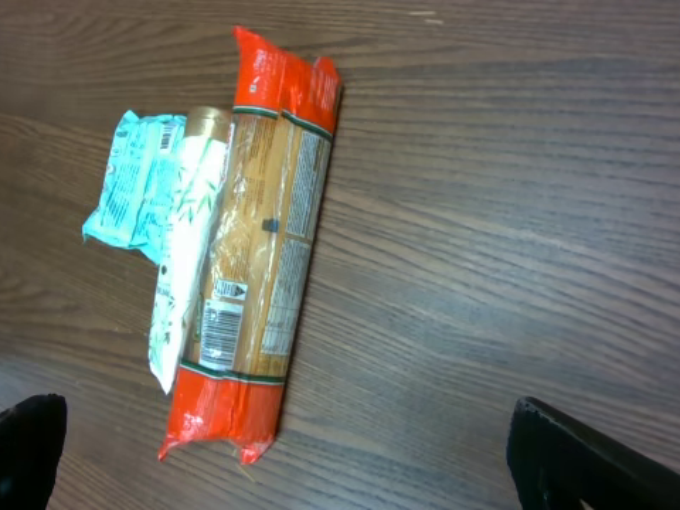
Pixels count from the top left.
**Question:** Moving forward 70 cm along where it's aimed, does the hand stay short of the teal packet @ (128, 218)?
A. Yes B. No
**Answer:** B

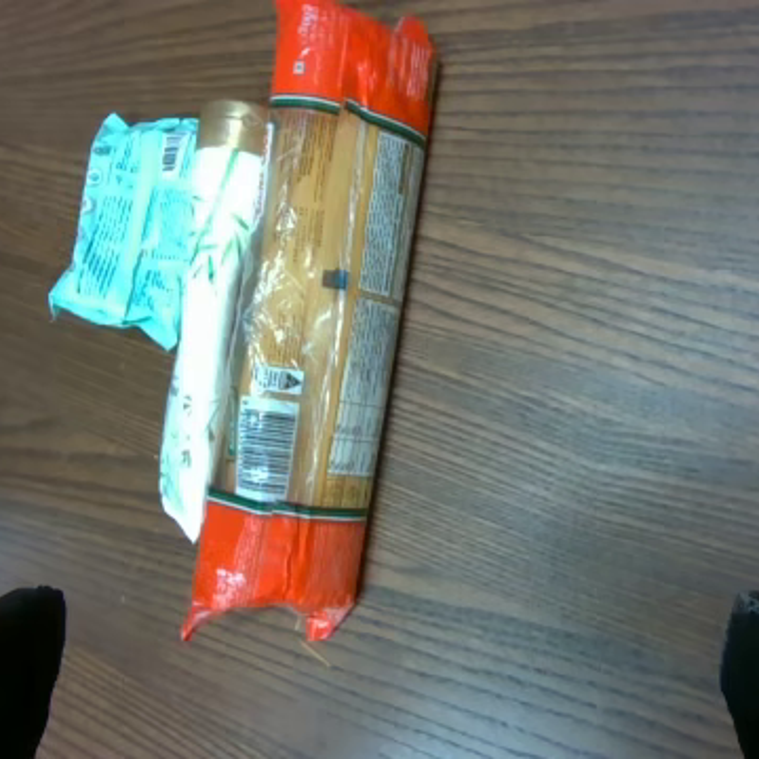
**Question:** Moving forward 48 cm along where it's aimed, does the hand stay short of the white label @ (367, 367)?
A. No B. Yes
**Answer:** A

